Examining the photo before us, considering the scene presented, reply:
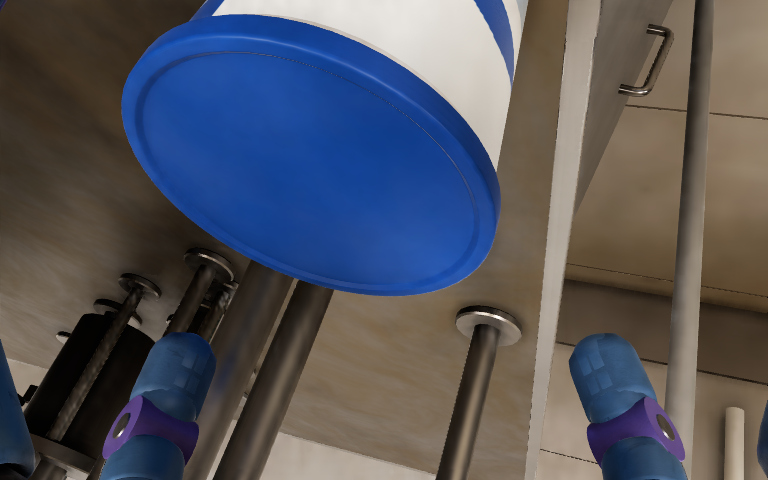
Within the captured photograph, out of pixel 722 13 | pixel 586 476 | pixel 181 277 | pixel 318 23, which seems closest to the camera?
pixel 318 23

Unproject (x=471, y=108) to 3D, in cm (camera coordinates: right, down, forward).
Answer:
(2.6, -3.8, 19.1)

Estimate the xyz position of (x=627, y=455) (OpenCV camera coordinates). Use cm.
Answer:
(6.6, 5.9, 17.8)

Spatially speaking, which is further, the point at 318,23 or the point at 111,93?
the point at 111,93

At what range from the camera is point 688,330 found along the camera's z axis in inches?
25.02

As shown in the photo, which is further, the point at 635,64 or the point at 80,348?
the point at 635,64

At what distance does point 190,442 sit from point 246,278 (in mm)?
161

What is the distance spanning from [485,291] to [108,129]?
0.29m

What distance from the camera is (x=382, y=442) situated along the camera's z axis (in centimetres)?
91.2

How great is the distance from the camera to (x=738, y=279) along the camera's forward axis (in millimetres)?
1632

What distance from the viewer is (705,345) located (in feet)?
5.53

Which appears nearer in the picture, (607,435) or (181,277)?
(607,435)

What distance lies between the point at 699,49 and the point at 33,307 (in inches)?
37.32

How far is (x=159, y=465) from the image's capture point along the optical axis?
6.95 inches

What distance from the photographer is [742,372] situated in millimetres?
1632

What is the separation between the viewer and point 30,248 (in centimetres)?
69.7

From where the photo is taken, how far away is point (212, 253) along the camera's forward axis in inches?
22.29

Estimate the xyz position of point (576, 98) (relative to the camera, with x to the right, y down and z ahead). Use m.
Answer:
(0.092, -0.067, 0.311)

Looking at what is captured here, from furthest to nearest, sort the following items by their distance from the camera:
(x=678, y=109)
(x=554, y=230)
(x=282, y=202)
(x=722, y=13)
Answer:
(x=678, y=109) → (x=722, y=13) → (x=554, y=230) → (x=282, y=202)

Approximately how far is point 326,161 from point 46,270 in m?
0.65

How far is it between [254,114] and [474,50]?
6.9 cm

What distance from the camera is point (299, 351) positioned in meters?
0.42

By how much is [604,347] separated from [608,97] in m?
0.60
